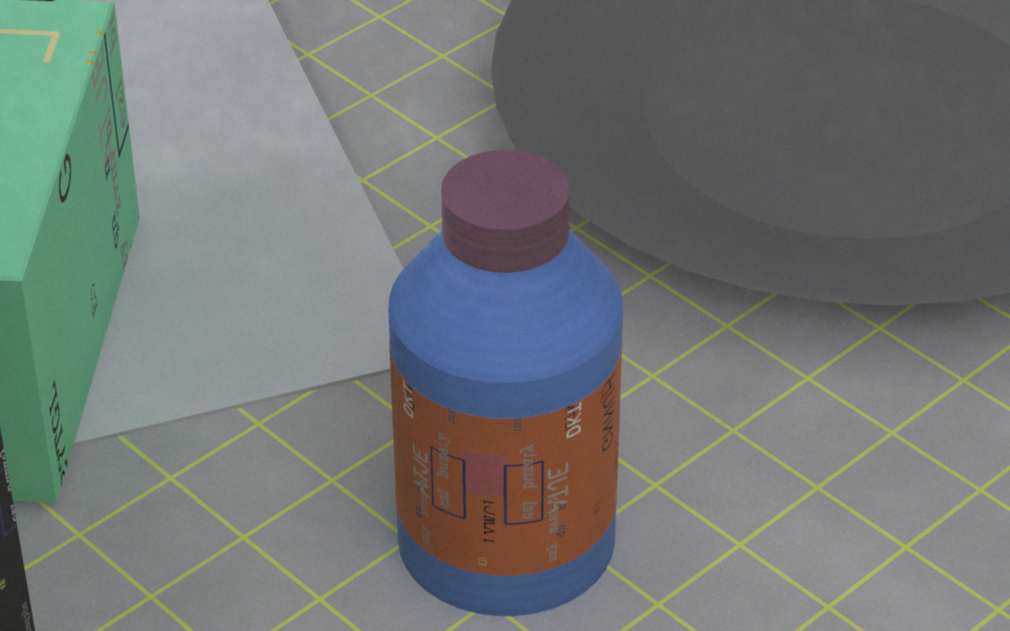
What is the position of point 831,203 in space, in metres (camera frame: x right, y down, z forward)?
(0.097, -0.033, 0.808)

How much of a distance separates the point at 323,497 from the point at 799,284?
0.482ft

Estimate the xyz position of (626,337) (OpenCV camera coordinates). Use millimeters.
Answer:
(34, 6, 769)

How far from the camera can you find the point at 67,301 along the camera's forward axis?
28.23 inches

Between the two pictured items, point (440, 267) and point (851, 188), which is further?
point (851, 188)

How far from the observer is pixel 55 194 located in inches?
27.45

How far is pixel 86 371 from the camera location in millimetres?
745

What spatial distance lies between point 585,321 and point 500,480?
0.151 ft

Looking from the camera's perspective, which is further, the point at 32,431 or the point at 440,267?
the point at 32,431

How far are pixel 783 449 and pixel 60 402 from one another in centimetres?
19.4

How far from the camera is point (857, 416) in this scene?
0.744 m

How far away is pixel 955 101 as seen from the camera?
0.846 m

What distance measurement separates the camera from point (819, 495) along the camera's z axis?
0.721 m

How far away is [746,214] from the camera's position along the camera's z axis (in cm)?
80.4

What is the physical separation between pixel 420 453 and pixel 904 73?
0.266 meters

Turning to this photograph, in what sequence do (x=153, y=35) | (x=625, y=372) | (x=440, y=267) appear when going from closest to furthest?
(x=440, y=267) < (x=625, y=372) < (x=153, y=35)

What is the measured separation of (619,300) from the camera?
656mm
